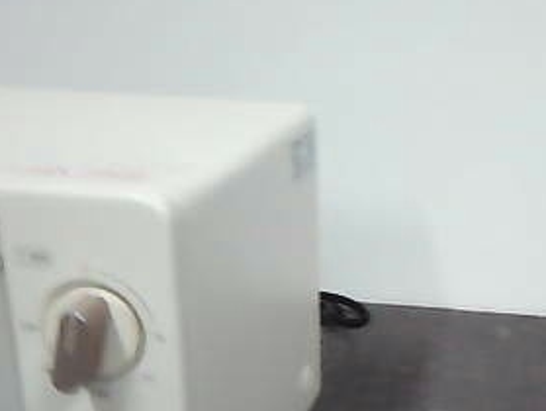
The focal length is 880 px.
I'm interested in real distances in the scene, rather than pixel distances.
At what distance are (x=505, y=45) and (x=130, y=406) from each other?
1.507 feet

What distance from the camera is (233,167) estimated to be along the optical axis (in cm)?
37.3

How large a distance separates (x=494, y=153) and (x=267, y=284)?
344 mm

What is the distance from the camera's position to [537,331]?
698 millimetres

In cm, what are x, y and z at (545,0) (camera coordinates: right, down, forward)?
(20.4, -15.5, 66.3)

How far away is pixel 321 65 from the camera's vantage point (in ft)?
2.370

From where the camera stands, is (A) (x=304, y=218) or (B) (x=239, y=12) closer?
(A) (x=304, y=218)

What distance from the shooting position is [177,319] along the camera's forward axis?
12.75 inches

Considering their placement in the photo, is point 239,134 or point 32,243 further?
point 239,134

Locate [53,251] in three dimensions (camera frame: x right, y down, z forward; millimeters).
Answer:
(-75, 17, 326)

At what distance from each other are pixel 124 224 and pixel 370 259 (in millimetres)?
462

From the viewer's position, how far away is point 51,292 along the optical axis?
0.331 meters

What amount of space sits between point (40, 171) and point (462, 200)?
0.446 metres

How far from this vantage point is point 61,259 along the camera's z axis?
12.83 inches

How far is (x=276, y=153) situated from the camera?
428 millimetres

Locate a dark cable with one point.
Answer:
(343, 312)

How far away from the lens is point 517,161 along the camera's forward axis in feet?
2.296
